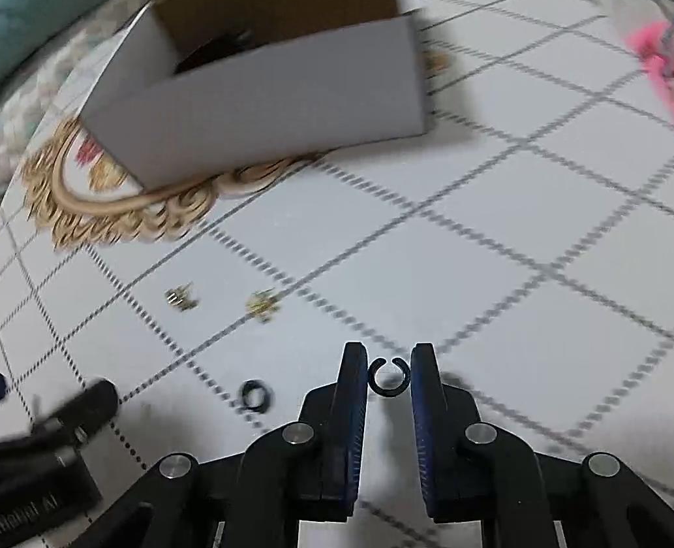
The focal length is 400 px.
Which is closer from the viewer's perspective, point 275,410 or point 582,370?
point 582,370

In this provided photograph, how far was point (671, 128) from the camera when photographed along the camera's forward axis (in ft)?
0.495

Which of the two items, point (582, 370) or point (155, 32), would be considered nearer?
point (582, 370)

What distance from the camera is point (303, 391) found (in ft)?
0.515

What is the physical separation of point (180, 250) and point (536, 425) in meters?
0.187

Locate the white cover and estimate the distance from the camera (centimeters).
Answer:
(521,234), 15.7 centimeters

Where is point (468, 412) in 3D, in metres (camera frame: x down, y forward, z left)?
(0.031, 0.081, -0.028)

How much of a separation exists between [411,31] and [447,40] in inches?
4.20

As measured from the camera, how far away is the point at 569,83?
0.180m

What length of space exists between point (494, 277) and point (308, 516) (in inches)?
4.72

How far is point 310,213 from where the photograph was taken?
0.190 meters

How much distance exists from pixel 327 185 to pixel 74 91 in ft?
1.241

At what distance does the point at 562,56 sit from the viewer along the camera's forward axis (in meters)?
0.190

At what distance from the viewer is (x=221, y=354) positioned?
0.173 m

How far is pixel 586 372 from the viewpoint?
0.128 m

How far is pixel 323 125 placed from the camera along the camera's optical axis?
0.186m

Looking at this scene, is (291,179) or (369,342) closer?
(369,342)

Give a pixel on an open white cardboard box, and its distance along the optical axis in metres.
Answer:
[267, 96], 0.167 metres

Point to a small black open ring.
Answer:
(389, 377)

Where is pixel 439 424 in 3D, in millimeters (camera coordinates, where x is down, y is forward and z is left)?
(31, 77, -20)
